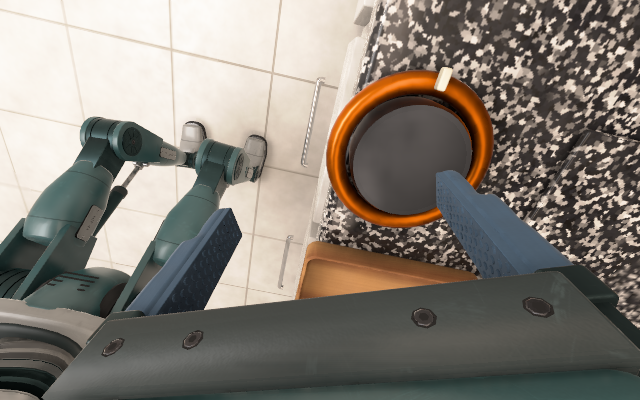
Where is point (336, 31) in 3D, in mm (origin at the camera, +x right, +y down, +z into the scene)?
(58, -592, 975)

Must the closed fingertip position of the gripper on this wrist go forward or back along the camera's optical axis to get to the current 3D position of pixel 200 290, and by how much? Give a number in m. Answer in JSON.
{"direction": "back", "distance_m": 0.036}

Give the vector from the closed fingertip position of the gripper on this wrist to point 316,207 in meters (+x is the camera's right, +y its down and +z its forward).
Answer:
(-0.016, 0.016, 0.584)

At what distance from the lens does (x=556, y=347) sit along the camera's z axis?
0.149ft

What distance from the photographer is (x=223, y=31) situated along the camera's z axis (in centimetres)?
99.2

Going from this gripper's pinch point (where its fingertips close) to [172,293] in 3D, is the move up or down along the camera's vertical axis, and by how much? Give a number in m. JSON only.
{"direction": "down", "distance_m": 0.030}

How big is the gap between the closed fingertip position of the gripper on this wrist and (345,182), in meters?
0.076

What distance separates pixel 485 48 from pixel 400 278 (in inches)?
8.58

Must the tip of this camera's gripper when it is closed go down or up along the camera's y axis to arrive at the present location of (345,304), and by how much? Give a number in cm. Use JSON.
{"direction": "down", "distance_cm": 2.0}

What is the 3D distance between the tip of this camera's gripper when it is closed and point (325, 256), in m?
0.117

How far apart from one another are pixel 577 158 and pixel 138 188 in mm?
1521

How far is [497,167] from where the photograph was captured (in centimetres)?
23.7

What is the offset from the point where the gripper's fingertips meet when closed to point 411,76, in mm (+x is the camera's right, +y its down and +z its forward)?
(55, -86, 34)

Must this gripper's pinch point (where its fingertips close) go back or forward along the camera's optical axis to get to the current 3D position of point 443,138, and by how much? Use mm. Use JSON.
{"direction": "forward", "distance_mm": 43}

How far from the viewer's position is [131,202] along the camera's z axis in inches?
53.06

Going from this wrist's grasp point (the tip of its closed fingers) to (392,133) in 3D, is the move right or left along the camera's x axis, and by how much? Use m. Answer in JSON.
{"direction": "right", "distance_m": 0.045}

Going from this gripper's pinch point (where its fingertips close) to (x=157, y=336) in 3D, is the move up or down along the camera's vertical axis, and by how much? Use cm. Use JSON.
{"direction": "down", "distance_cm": 2.9}

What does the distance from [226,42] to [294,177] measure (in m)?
0.573

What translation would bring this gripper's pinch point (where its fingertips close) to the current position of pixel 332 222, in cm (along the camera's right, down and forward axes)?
(0.6, 1.8, 11.9)

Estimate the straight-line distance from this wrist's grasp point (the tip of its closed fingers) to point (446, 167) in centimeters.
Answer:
10.6
